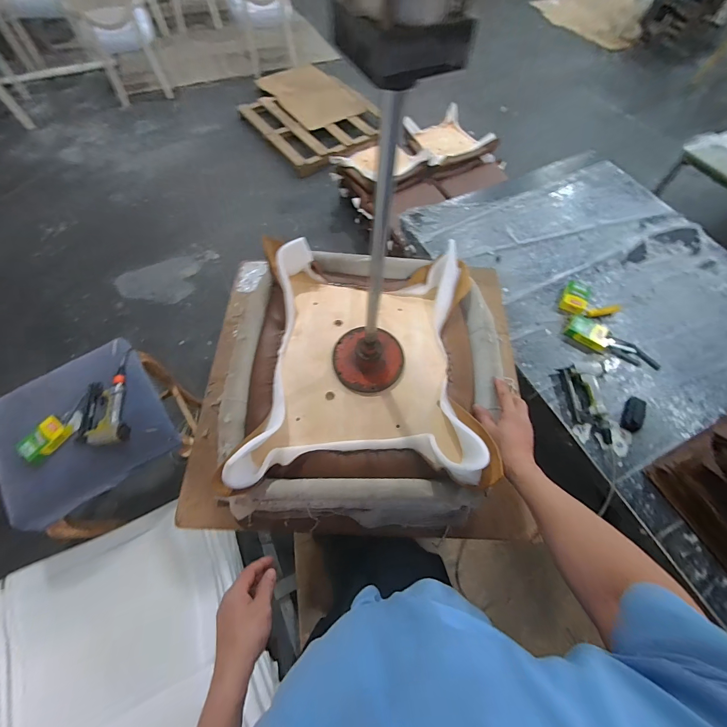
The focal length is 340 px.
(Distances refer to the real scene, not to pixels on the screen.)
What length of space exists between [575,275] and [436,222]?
1.828ft

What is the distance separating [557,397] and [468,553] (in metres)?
0.69

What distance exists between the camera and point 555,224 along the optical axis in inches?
55.41

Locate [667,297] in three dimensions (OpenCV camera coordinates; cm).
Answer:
(106.4, -23.1, 119.5)

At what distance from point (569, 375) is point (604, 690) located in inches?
38.83

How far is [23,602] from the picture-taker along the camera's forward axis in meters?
1.01

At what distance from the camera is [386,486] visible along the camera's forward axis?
0.57 m

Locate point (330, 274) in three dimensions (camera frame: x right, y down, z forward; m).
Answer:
(-0.077, -0.207, 0.791)

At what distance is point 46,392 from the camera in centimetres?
102.1

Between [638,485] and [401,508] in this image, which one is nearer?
[401,508]

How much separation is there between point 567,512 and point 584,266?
3.861ft

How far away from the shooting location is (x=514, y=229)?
136.0 cm

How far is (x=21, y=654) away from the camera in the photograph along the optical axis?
0.97 metres

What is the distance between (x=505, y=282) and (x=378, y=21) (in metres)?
1.15

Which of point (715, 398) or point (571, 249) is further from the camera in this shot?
point (571, 249)

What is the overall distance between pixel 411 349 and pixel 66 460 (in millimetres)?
1022

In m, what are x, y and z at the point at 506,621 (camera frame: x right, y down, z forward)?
(0.500, 0.901, 1.194)

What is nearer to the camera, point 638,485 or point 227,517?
point 227,517

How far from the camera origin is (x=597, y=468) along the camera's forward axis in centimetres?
95.6

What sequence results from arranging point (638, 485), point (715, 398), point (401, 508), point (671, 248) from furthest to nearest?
point (671, 248) > point (715, 398) > point (638, 485) > point (401, 508)

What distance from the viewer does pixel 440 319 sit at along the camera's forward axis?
733 mm

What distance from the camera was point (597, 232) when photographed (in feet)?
4.54

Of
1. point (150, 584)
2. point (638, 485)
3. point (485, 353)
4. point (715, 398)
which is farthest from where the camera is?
point (150, 584)
